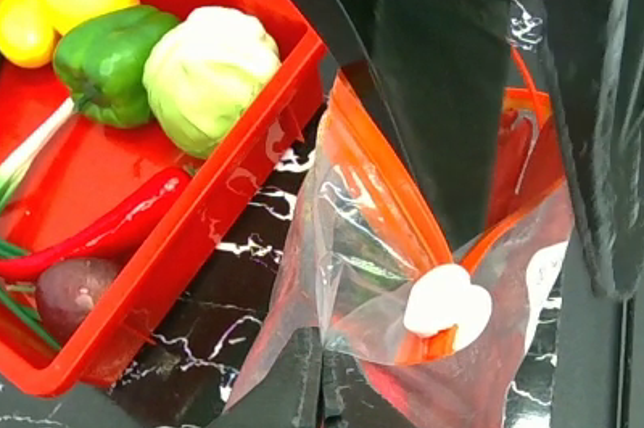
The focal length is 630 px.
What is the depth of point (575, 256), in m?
0.395
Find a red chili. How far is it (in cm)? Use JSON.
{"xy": [124, 226], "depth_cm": 41.9}
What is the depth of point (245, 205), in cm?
44.4
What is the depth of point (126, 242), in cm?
42.4
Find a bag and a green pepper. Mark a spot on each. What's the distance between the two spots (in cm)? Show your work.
Bag: at (364, 237), depth ≈ 14.1 cm
Green pepper: at (102, 55), depth ≈ 42.6 cm
Gap across the image ≈ 21.6 cm
Depth gap = 42.6 - 14.1 = 28.5 cm
Straight-line distance = sqrt(gap across the image^2 + depth gap^2) = sqrt(21.6^2 + 28.5^2) = 35.8 cm
